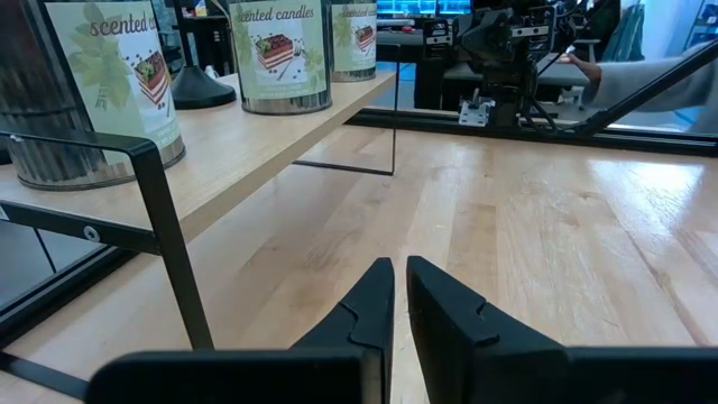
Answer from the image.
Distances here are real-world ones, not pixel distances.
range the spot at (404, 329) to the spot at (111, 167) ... 0.216 meters.
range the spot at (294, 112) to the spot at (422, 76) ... 0.809 meters.
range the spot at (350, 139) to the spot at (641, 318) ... 0.503 meters.
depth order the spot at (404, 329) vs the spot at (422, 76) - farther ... The spot at (422, 76).
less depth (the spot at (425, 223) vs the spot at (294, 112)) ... The spot at (294, 112).
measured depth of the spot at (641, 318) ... 0.285 meters.
